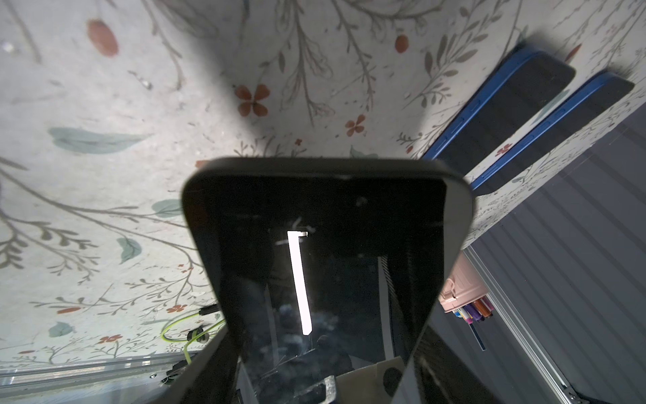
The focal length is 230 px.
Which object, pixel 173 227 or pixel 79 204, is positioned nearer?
pixel 79 204

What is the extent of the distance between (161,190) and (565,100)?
1.008ft

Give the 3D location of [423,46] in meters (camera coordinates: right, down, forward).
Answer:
(0.044, -0.063, 0.099)

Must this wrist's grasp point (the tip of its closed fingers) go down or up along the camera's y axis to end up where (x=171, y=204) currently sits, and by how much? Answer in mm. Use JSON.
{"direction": "up", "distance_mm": 49}

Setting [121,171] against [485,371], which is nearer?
[121,171]

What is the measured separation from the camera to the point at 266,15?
0.226 feet

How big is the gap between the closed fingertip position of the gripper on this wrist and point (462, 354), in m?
0.821

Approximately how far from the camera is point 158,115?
3.11 inches

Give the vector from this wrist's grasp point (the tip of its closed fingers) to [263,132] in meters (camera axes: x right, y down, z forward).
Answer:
(-0.026, -0.079, 0.005)

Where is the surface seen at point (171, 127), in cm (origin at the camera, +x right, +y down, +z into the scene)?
(-5.6, -2.6, 8.4)

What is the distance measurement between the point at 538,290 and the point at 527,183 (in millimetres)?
398

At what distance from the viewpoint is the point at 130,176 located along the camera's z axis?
0.303 feet

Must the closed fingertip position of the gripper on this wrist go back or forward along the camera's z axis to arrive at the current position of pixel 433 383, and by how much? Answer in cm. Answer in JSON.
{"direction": "back", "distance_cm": 2.1}

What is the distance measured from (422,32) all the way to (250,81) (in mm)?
72

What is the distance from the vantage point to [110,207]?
0.328ft

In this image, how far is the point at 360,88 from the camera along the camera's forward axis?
102mm

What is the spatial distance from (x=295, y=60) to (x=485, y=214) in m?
0.496

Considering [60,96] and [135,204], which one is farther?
[135,204]

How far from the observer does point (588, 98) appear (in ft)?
0.608

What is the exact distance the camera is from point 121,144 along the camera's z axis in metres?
0.081

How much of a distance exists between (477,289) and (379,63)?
46.6cm

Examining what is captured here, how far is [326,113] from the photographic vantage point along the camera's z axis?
0.349 ft

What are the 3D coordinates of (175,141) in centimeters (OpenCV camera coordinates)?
(-5.7, -2.2, 8.8)

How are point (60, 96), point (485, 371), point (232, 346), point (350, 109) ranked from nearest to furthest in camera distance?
point (60, 96)
point (232, 346)
point (350, 109)
point (485, 371)

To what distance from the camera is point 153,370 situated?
1.174 ft

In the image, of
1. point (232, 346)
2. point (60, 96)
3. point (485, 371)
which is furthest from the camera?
point (485, 371)
